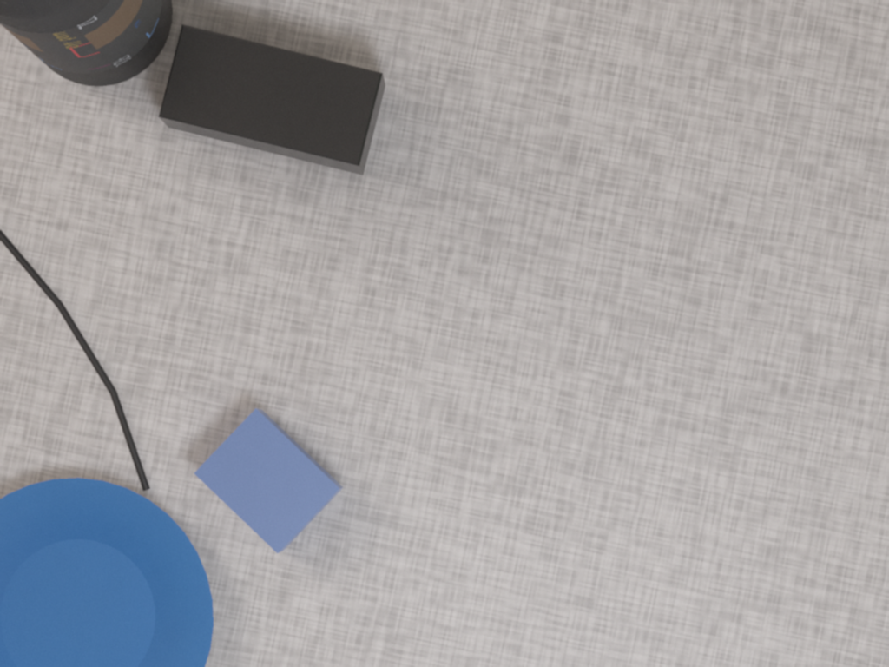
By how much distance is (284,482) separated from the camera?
113.5 cm

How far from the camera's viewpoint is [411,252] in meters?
1.171

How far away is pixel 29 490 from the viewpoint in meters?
1.148

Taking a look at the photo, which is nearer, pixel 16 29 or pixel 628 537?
pixel 16 29

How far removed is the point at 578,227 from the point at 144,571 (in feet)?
0.917

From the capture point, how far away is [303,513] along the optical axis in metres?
1.134

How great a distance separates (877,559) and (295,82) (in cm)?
37.6

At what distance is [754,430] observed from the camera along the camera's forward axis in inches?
45.81

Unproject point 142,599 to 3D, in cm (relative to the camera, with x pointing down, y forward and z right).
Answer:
(13.4, 115.9, -15.2)

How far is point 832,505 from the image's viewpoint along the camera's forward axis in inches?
45.71

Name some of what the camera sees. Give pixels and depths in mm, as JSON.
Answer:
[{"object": "block", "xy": [273, 99], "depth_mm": 1135}]

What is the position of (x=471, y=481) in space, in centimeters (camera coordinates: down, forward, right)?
(7.5, 116.4, 1.4)

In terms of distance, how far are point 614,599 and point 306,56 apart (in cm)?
31.2

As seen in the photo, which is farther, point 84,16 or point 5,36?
point 5,36

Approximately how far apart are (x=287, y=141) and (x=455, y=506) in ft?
0.661

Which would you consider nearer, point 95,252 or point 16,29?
point 16,29

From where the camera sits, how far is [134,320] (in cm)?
117.1

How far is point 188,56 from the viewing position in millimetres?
1137
